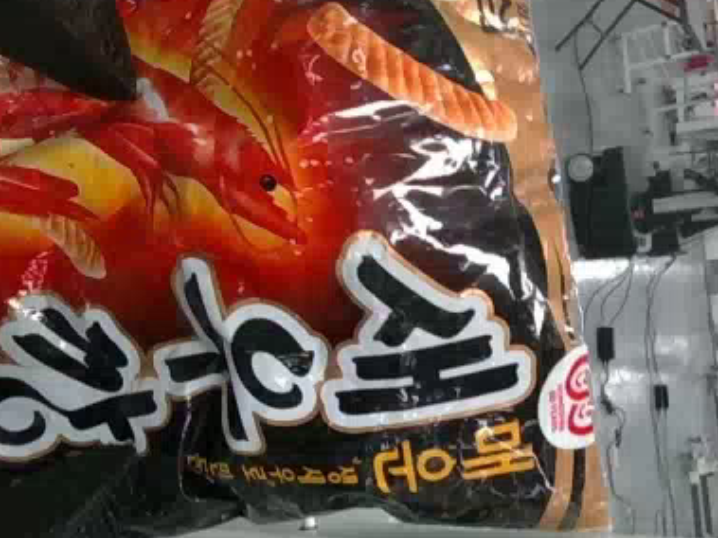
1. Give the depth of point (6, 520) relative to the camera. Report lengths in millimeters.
130 mm
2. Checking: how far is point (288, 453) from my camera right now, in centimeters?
17.0 cm
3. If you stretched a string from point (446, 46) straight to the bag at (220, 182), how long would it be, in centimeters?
5.7 cm
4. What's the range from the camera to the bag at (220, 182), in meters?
0.166 m
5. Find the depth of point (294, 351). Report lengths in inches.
6.5 in
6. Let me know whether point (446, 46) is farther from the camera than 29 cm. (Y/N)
N
